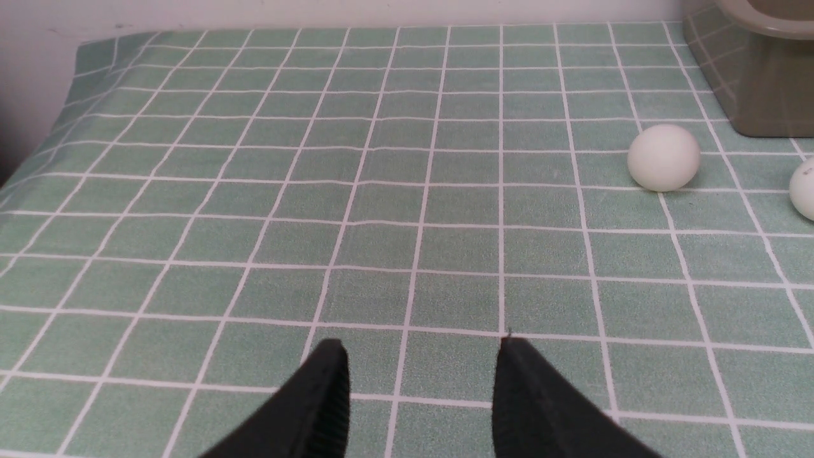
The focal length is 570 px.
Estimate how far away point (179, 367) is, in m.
0.29
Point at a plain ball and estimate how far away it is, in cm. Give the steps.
Position in the image: (665, 150)
Opposite edges: (663, 124), (663, 191)
Size in the image = 191 - 124 = 67 px
True size ~ 4.0 cm
Distance from the camera = focal length * true size / size in the image = 570 * 4.0 / 67 = 34.0 cm
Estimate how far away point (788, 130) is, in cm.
38.3
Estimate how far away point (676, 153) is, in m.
0.34
